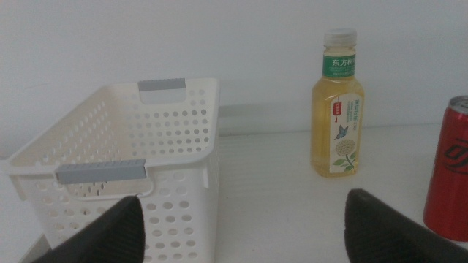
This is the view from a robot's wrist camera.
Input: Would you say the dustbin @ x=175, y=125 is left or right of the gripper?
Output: left
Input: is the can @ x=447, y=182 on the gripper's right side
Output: yes
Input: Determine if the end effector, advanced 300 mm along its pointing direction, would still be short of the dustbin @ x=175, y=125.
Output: yes
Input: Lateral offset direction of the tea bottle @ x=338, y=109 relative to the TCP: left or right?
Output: right
